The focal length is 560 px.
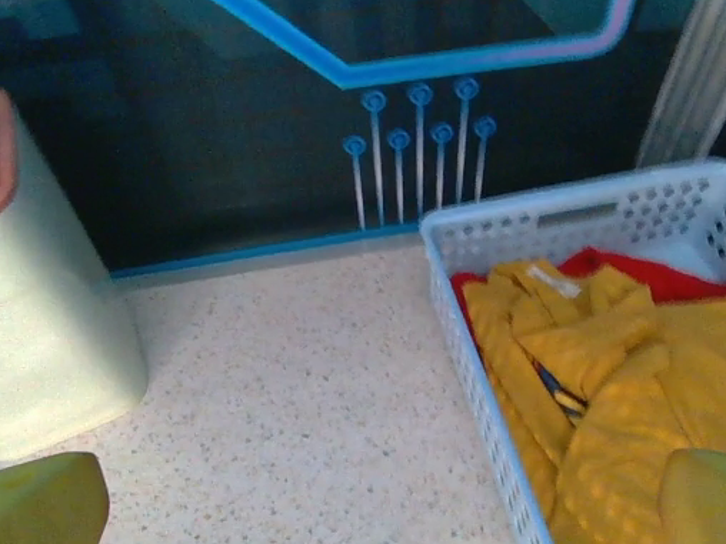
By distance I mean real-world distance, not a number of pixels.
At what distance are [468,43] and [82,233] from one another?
30.3 centimetres

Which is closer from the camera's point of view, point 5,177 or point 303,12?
point 5,177

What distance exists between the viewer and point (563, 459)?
32.7 centimetres

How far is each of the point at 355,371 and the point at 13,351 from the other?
0.721ft

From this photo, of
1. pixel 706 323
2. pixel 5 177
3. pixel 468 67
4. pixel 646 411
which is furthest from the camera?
pixel 468 67

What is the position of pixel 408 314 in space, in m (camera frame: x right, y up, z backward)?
(0.036, -0.034, -0.450)

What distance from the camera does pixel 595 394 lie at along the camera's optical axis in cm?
33.9

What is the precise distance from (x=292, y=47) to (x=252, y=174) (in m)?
0.12

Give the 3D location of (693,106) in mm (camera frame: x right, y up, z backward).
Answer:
(270, 135, -448)

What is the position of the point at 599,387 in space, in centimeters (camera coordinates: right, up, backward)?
(14.6, -7.1, -34.1)

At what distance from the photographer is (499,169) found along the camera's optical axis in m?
0.50

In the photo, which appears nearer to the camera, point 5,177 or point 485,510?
point 5,177

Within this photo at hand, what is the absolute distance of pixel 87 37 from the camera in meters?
0.36

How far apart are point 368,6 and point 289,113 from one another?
0.10m

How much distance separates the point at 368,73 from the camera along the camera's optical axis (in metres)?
0.41

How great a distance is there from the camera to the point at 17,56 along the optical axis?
366 millimetres

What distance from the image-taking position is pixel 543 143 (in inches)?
19.12

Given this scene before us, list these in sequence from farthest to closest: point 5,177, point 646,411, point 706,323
point 706,323 → point 646,411 → point 5,177

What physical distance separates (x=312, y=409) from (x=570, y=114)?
1.051 feet

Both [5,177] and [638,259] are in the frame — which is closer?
[5,177]

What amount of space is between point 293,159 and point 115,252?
0.610 ft

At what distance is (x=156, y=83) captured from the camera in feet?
1.29

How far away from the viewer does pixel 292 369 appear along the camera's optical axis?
0.42m
